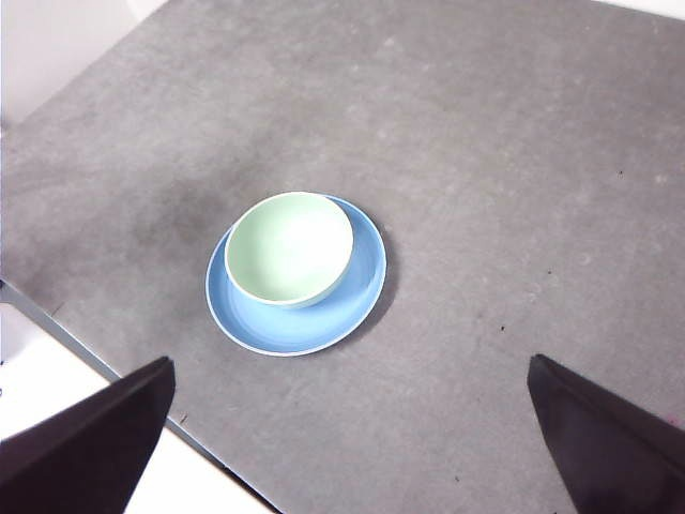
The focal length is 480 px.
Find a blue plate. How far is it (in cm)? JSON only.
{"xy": [268, 329], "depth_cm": 50.9}
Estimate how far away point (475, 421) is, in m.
0.442
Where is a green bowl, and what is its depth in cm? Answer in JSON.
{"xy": [289, 246], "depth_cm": 54.2}
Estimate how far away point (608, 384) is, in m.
0.442
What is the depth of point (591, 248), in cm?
50.7
